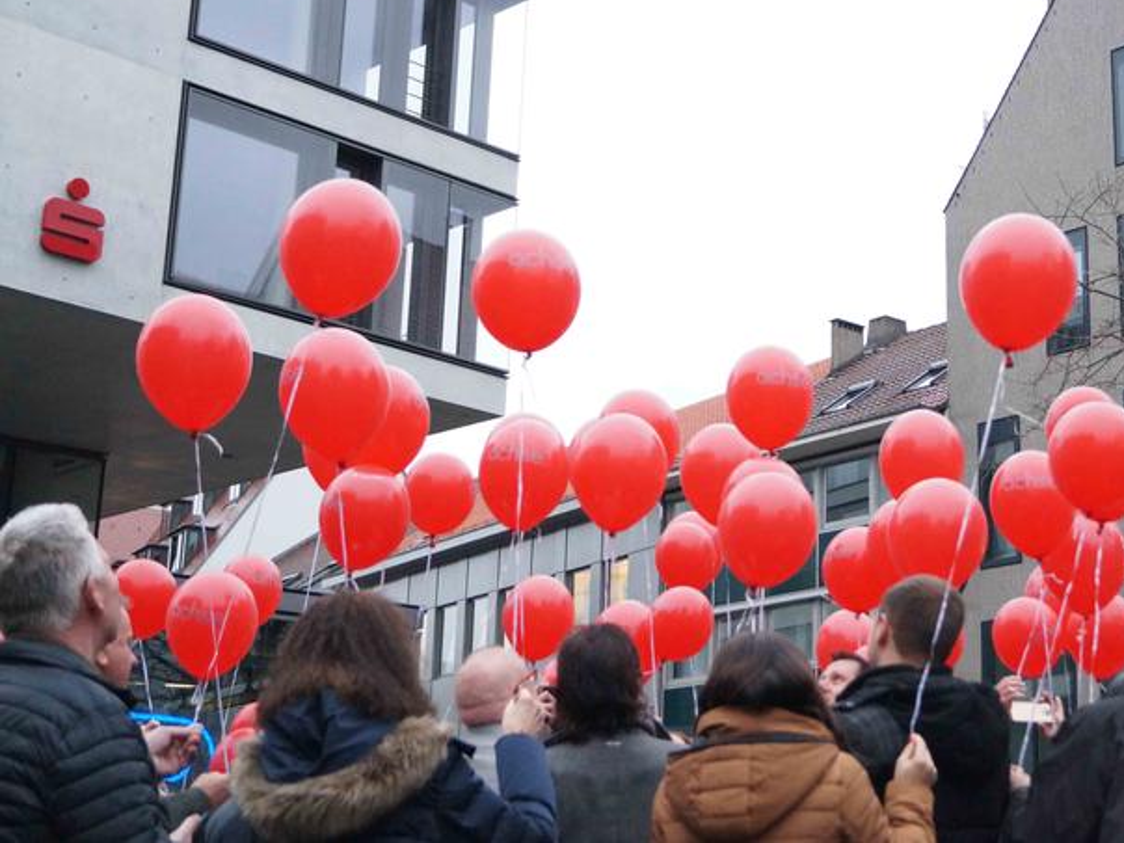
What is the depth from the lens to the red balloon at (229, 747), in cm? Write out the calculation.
Edges: (245, 727), (212, 772)
Real size parallel to the image plane ≈ 23.9 cm
Size in the image = sqrt((245 - 212)^2 + (772 - 727)^2) = 56 px
Focal length ≈ 1760 px
Depth = focal length * real size / size in the image = 1760 * 23.9 / 56 = 751.1 cm
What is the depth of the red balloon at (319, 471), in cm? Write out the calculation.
Edges: (302, 448), (337, 476)
Real size parallel to the image plane ≈ 24.7 cm
Size in the image = sqrt((337 - 302)^2 + (476 - 448)^2) = 45 px
Depth = focal length * real size / size in the image = 1760 * 24.7 / 45 = 966.0 cm
